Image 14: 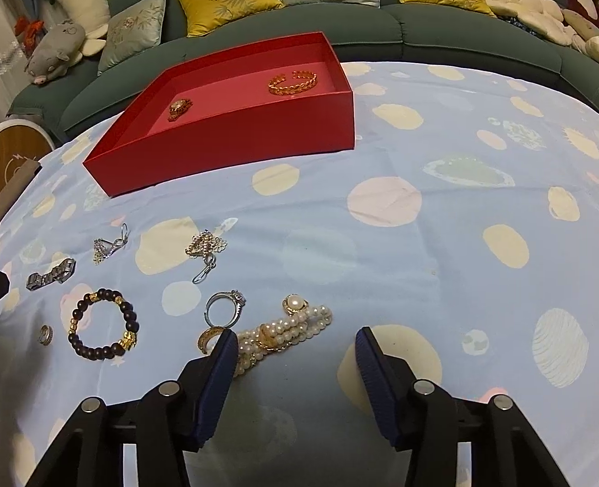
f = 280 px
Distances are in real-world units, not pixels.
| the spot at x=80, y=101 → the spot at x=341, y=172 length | 129.6 cm |
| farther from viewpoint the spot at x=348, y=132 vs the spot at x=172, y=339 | the spot at x=348, y=132 |
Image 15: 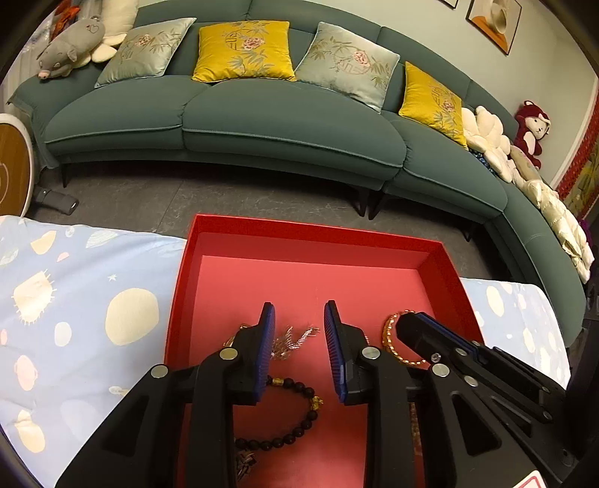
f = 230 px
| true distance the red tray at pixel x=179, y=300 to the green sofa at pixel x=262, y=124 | 57.8 cm |
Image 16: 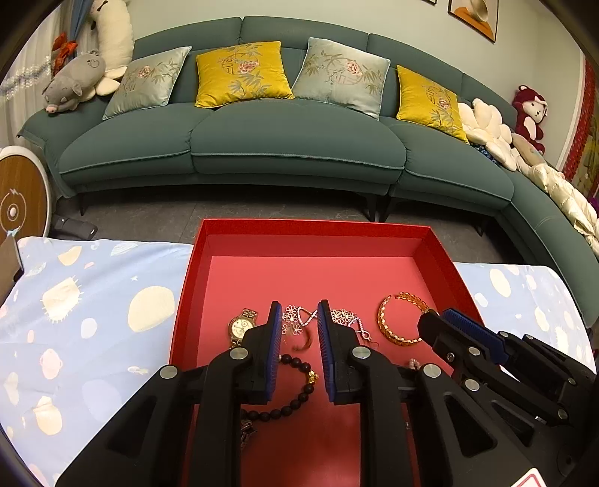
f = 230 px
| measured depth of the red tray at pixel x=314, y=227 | 21.9 cm |
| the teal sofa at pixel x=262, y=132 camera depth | 62.3 cm |
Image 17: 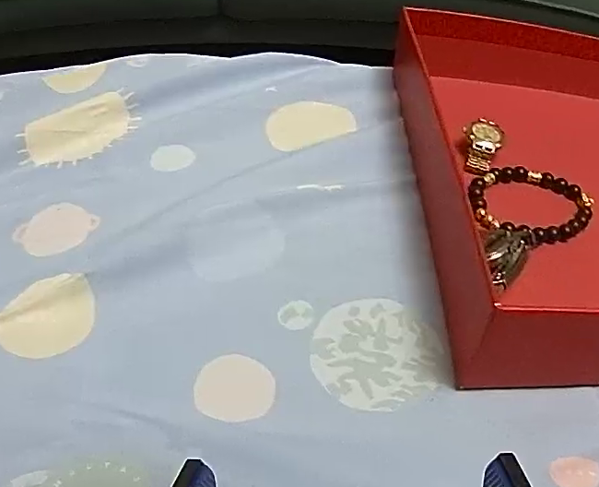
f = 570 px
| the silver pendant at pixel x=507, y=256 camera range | 23.4 cm |
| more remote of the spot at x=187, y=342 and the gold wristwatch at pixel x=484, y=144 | the gold wristwatch at pixel x=484, y=144 |
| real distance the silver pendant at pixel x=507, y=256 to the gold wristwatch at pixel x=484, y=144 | 8.2 cm |
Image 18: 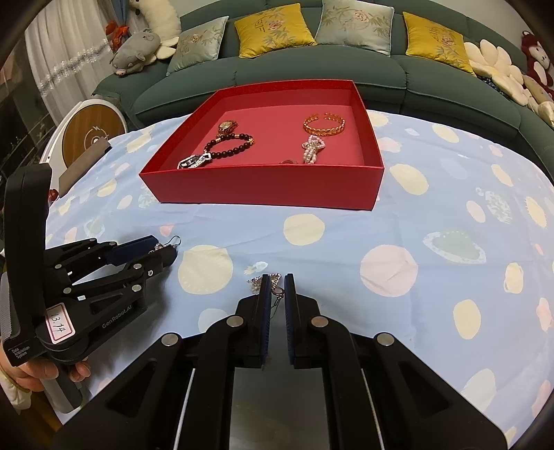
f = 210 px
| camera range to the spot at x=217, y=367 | 5.3 cm |
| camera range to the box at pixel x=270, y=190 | 18.4 cm |
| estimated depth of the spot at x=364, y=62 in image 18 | 60.9 cm |
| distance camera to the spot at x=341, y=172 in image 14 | 19.4 cm |
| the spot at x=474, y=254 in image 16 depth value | 92.1 cm |
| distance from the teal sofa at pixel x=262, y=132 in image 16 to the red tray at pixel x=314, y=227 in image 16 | 54.0 cm |
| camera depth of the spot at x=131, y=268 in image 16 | 20.1 cm |
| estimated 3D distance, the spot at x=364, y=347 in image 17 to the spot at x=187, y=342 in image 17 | 6.8 cm |
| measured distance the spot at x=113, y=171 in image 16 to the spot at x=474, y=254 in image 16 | 159.9 cm |
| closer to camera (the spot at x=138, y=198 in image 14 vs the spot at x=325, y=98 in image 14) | the spot at x=325, y=98 in image 14 |
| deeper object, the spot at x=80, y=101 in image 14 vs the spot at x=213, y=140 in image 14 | the spot at x=80, y=101 in image 14 |
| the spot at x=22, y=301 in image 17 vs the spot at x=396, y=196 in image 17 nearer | the spot at x=22, y=301 in image 17 |
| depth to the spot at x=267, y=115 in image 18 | 32.2 cm |
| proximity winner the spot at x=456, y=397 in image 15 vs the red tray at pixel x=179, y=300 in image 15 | the spot at x=456, y=397 in image 15 |
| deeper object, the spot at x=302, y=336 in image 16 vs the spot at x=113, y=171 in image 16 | the spot at x=113, y=171 in image 16 |
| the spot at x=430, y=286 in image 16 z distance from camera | 22.9 cm |
